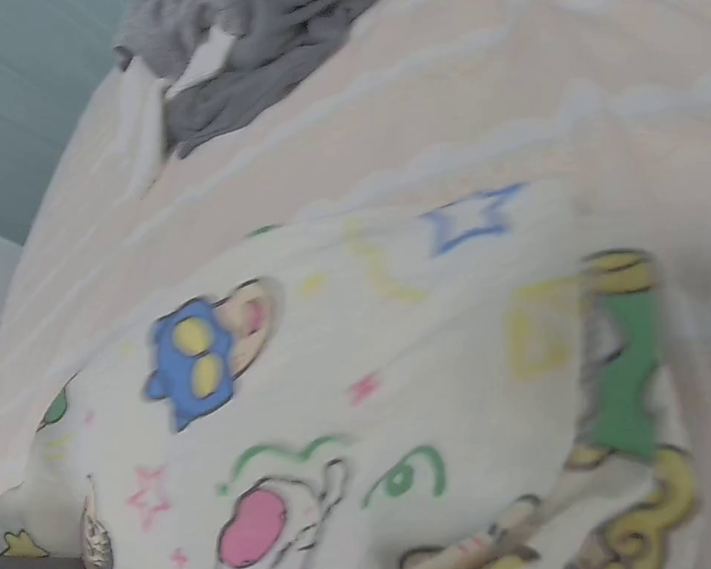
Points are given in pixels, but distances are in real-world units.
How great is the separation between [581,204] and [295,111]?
0.571 ft

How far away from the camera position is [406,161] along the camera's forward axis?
0.153 meters

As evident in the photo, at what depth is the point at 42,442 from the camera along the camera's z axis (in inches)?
5.52

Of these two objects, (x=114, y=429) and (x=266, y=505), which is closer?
(x=266, y=505)

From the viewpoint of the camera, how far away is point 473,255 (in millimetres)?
81

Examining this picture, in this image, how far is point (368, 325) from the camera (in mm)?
87

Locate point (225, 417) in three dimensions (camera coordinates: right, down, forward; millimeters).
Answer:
(-36, 35, 99)

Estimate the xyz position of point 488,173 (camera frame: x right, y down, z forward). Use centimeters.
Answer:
(4.4, -3.9, 12.9)

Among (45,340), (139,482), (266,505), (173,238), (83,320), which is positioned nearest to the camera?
(266,505)

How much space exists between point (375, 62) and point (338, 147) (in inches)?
2.50

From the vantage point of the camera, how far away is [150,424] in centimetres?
11.1

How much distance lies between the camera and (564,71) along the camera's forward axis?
0.133 m

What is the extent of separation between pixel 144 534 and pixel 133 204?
0.296 metres

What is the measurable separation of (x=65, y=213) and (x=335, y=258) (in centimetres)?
62.7

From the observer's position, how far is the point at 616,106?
114mm

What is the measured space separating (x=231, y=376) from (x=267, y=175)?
135 mm

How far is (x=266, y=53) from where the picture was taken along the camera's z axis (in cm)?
23.5

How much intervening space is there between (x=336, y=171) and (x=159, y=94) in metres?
0.220

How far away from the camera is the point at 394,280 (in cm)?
8.8

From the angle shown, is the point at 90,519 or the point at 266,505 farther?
the point at 90,519

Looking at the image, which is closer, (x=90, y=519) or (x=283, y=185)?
(x=90, y=519)

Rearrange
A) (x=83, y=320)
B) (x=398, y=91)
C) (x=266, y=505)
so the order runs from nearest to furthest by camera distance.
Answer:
(x=266, y=505) → (x=398, y=91) → (x=83, y=320)

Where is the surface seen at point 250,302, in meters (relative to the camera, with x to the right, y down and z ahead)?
(-0.029, 0.004, 0.106)
